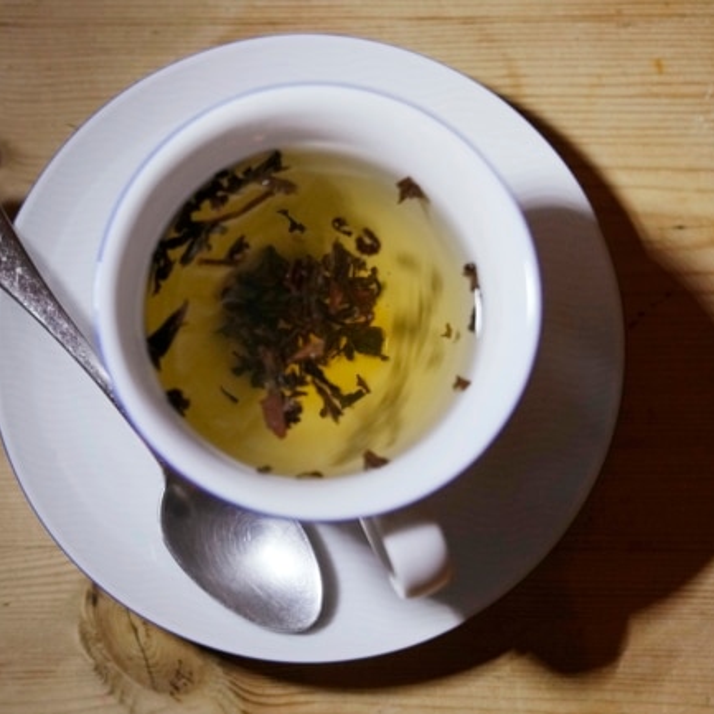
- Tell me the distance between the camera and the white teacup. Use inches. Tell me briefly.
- Estimated at 14.3 inches.
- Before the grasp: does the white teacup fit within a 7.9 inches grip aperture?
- yes
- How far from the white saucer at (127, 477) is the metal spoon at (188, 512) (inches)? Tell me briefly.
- Looks like 0.6 inches.
